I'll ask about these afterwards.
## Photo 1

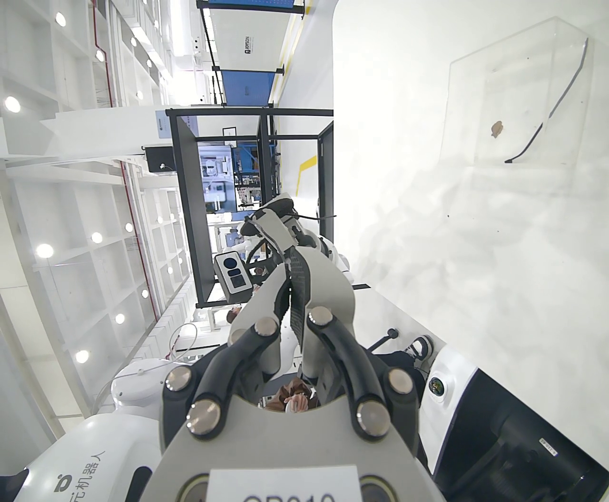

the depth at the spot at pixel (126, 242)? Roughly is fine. 4.1 metres
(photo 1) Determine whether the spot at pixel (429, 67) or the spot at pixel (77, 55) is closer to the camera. the spot at pixel (429, 67)
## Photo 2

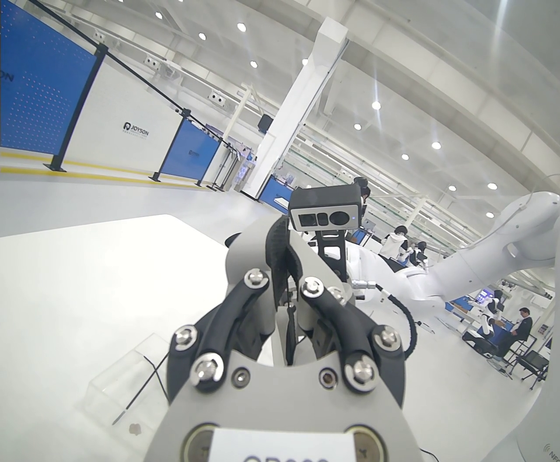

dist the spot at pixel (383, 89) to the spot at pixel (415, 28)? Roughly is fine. 1.3 metres
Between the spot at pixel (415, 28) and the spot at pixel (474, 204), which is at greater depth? the spot at pixel (474, 204)
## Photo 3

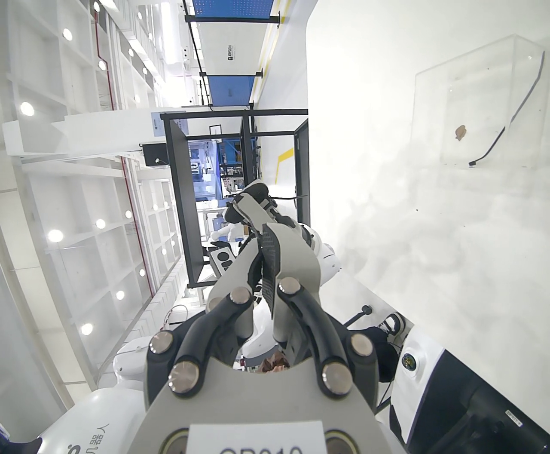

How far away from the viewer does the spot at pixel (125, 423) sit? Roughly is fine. 0.3 metres
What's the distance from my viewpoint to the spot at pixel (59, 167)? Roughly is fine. 2.8 metres
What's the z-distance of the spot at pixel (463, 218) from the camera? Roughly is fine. 0.2 metres
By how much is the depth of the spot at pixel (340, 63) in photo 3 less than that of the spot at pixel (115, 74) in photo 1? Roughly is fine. 2.9 metres
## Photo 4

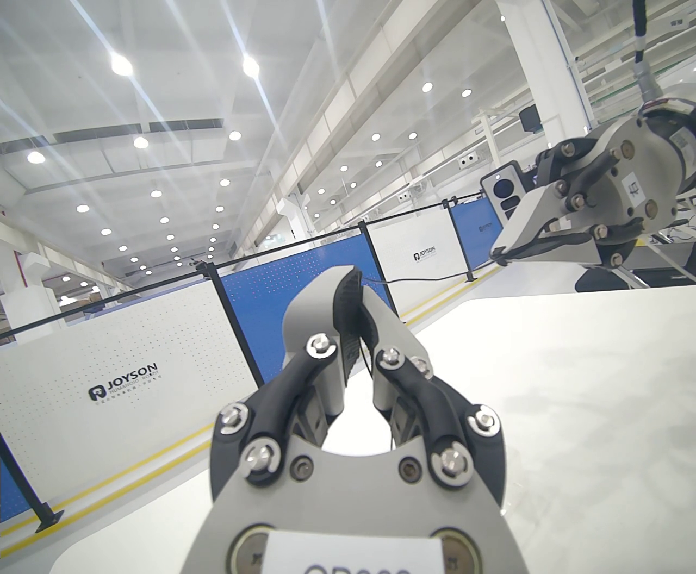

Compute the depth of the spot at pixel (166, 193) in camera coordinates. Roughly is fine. 5.0 metres
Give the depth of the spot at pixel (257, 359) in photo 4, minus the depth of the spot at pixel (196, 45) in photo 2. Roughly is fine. -2.8 metres
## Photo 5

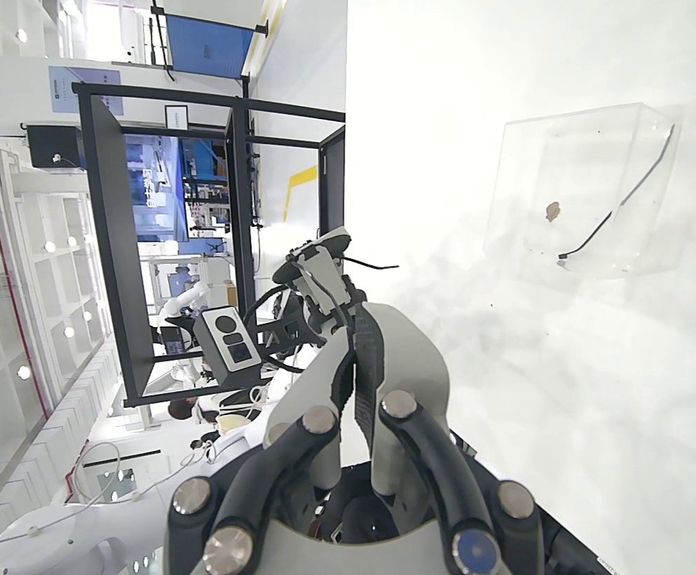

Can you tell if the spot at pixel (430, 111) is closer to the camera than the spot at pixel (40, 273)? yes
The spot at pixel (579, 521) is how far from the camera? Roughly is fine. 0.2 metres
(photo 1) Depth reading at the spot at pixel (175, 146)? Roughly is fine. 0.8 metres
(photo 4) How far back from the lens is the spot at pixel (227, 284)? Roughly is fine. 2.0 metres
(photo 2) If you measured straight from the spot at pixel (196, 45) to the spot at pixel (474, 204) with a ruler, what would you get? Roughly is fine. 8.2 metres
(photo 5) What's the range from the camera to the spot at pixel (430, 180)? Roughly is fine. 0.4 metres
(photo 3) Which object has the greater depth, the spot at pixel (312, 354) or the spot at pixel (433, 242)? the spot at pixel (433, 242)
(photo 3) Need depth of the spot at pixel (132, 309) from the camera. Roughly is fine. 4.2 metres
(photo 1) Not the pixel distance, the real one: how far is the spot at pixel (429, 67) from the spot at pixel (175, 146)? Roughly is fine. 0.8 metres
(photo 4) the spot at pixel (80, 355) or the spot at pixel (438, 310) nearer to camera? the spot at pixel (80, 355)
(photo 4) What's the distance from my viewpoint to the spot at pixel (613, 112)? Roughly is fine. 3.9 metres
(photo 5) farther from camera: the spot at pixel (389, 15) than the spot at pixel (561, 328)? yes
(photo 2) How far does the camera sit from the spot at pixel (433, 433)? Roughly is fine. 1.3 metres
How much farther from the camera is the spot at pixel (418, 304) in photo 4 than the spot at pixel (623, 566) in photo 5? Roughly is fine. 2.9 metres
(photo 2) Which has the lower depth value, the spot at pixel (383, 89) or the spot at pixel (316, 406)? the spot at pixel (316, 406)
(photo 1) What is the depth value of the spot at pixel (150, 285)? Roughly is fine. 4.4 metres
